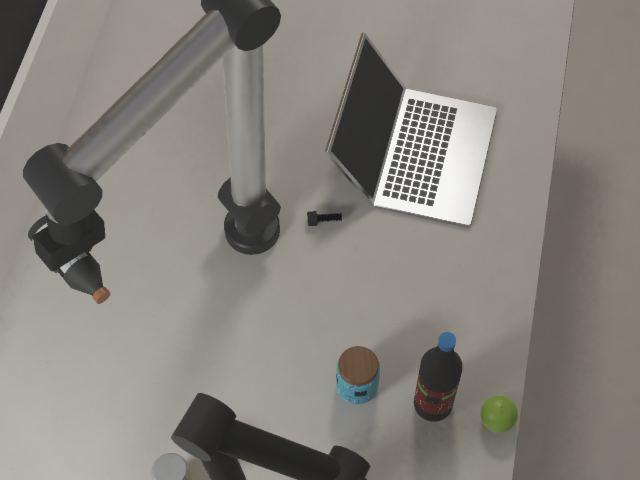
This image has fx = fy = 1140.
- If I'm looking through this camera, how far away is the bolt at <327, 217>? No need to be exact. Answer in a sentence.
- Looking through the camera, the bolt at <327, 217> is about 2.4 m away.
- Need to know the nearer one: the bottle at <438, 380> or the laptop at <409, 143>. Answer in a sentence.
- The nearer to the camera, of the bottle at <438, 380> and the laptop at <409, 143>, is the bottle.
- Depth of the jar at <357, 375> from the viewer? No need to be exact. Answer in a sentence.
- Looking through the camera, the jar at <357, 375> is about 2.1 m away.
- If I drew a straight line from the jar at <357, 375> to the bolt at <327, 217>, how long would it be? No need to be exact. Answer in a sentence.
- A straight line from the jar at <357, 375> to the bolt at <327, 217> would be 0.4 m long.
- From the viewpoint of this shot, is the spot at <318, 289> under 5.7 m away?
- Yep
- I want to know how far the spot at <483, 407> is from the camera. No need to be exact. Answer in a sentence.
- The spot at <483, 407> appears at a camera distance of 2.2 m.
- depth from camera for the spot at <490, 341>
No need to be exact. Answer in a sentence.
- The spot at <490, 341> appears at a camera distance of 2.3 m.
